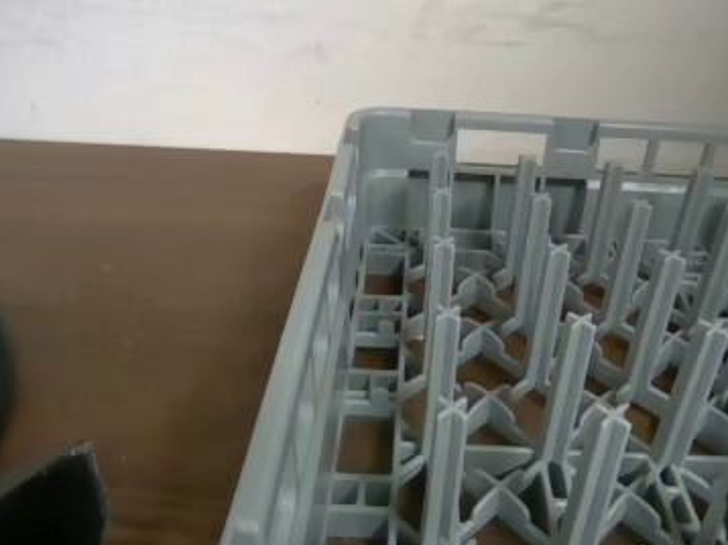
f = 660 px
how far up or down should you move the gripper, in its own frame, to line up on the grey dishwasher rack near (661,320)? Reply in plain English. The TCP, moving up or down in the gripper's own frame to center on the grey dishwasher rack near (661,320), needs to go 0.108 m down.
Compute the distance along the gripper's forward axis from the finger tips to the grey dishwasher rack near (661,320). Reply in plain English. Moving straight along its axis, the tool tip reaches the level of the grey dishwasher rack near (661,320) after 0.216 m.
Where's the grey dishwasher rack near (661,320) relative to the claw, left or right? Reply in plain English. In the photo, the grey dishwasher rack near (661,320) is found to the right of the gripper.
